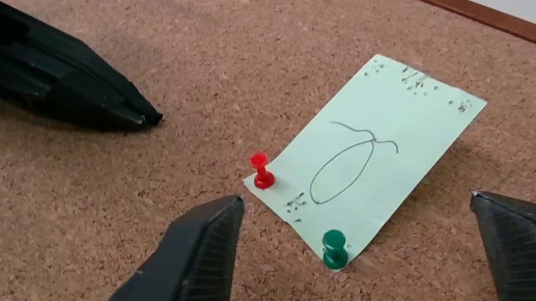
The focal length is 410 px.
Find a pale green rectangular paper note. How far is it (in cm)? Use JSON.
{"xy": [355, 164], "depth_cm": 14.3}
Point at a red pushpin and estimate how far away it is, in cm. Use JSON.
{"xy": [264, 180], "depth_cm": 14.7}
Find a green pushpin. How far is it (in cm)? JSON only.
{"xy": [336, 257], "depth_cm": 12.2}
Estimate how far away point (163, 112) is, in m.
0.18
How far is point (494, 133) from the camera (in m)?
0.17
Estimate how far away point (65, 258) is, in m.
0.12
